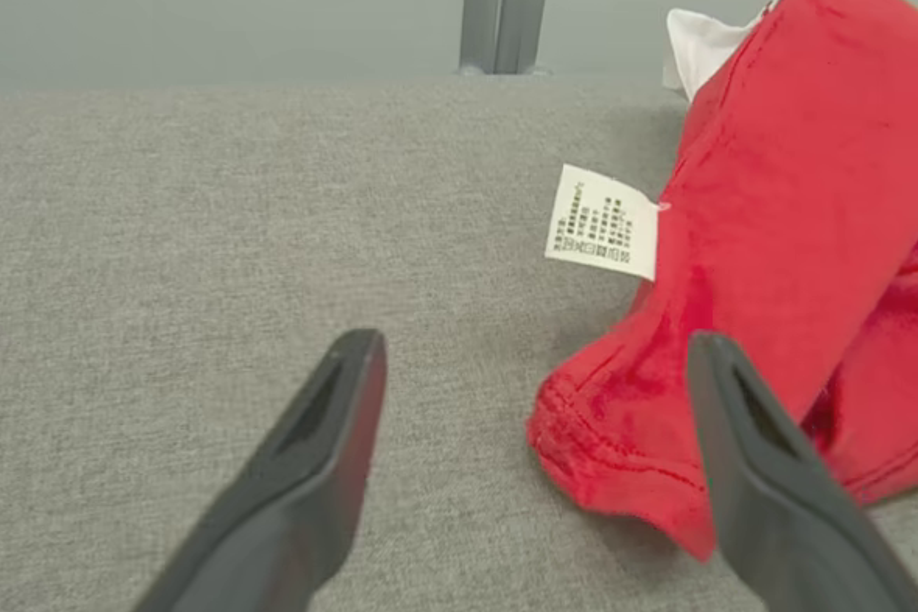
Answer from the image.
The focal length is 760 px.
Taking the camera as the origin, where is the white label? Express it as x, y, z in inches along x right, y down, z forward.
[1.0, -1.0, 7.9]
